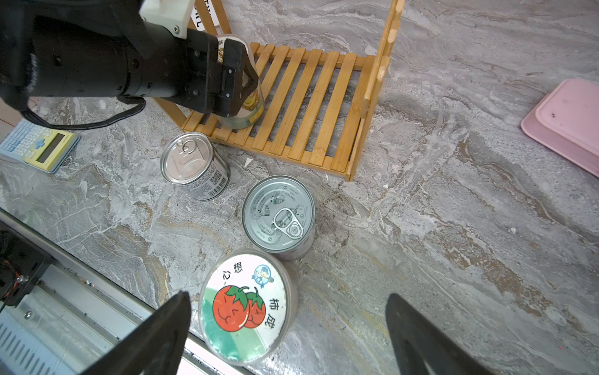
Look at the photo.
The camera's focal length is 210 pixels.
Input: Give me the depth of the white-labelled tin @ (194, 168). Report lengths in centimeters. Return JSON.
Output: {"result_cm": 27.6}
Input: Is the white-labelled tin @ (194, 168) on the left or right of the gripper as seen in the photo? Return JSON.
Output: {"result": "left"}
